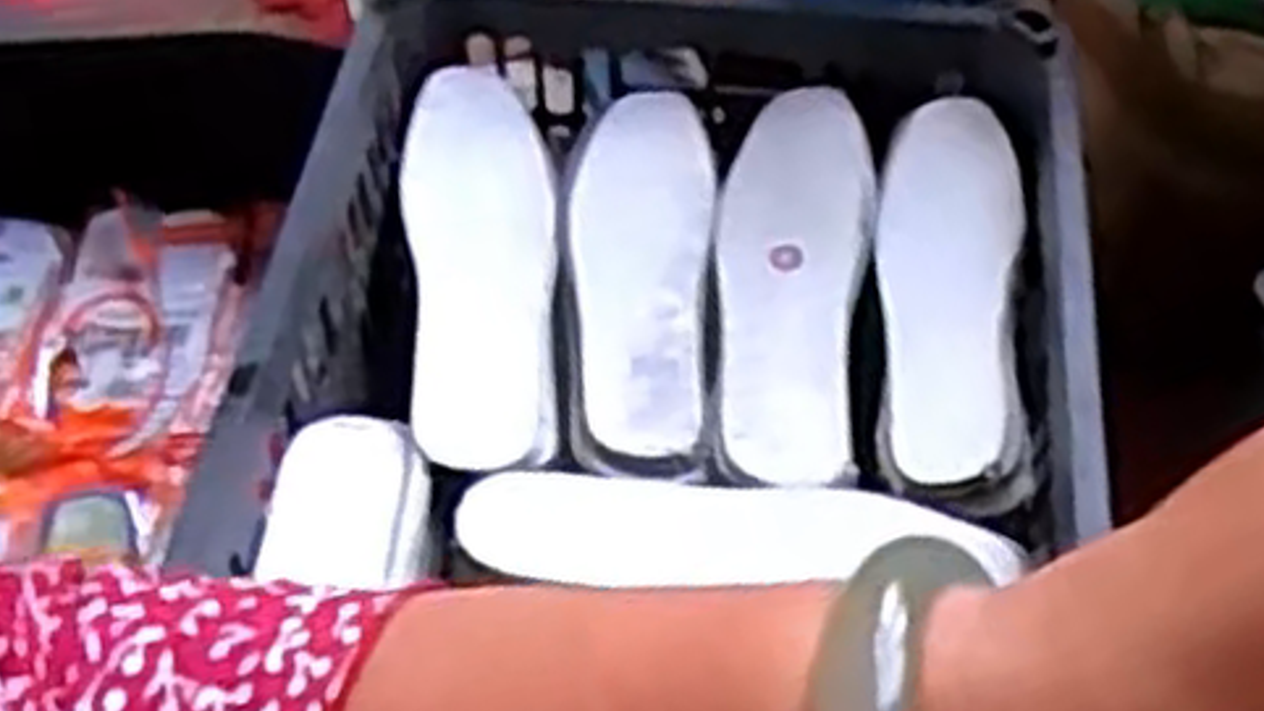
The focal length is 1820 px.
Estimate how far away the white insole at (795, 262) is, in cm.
84.7
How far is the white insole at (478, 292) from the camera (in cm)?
85.9
